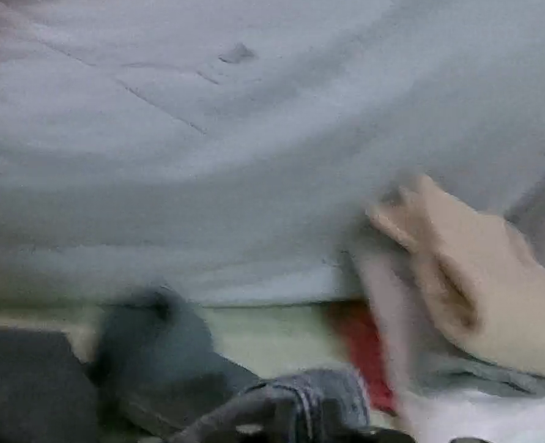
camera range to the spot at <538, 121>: 47.9 cm
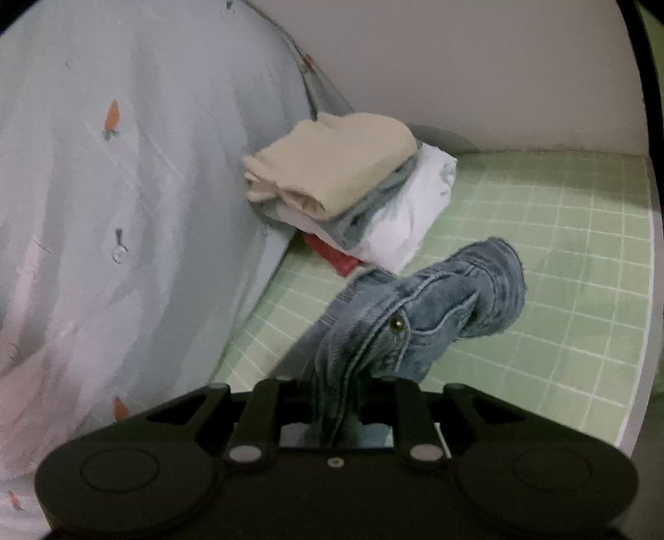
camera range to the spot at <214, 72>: 38.5 cm
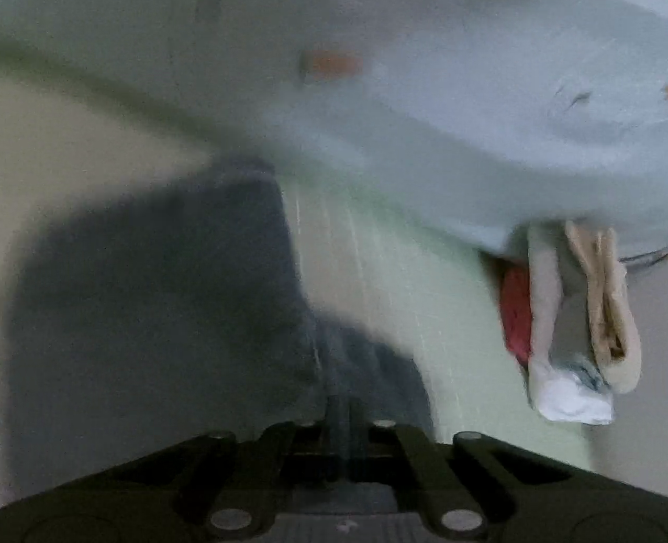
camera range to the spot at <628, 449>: 56.1 cm
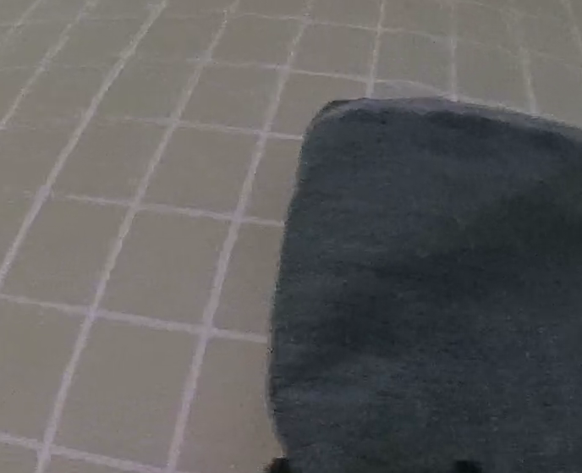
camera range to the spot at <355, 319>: 17.4 cm
